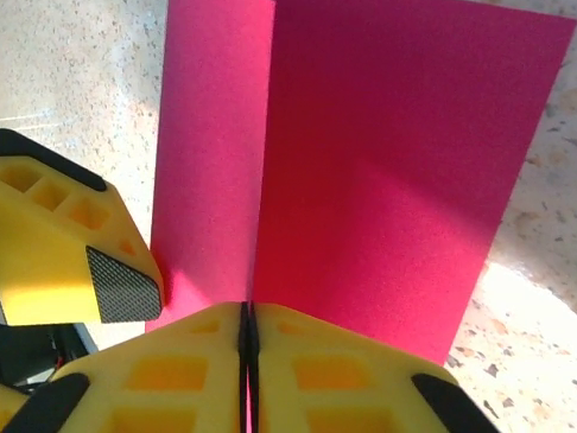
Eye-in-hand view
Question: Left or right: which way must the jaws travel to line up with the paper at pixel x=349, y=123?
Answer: right

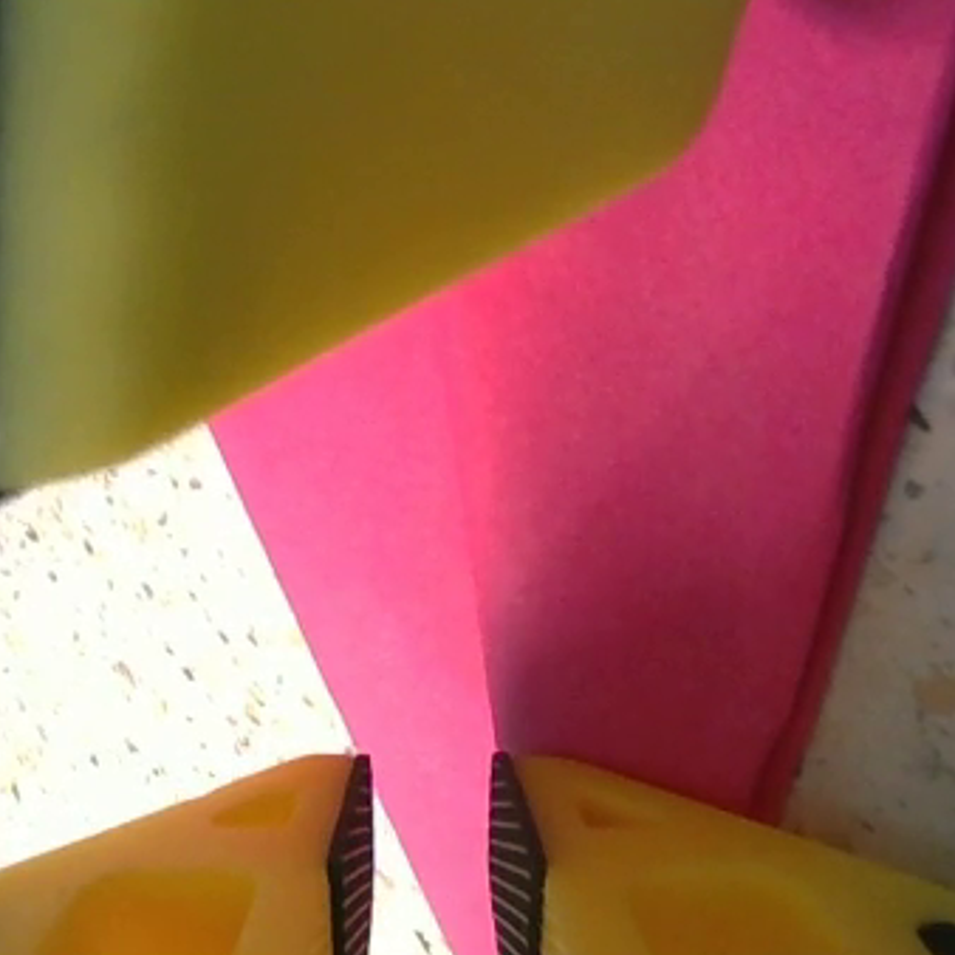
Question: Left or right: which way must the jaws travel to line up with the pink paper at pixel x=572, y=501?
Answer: right

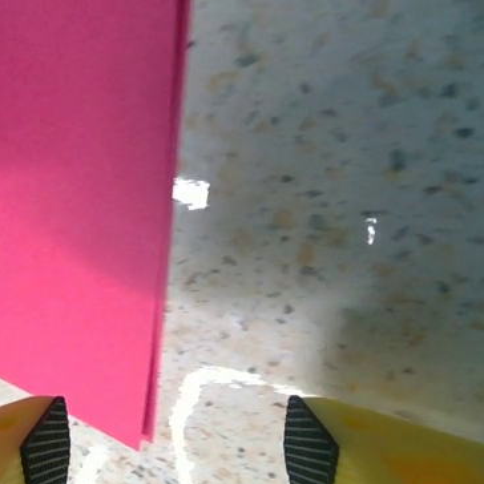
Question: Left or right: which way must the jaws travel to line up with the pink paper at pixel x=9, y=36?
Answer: left

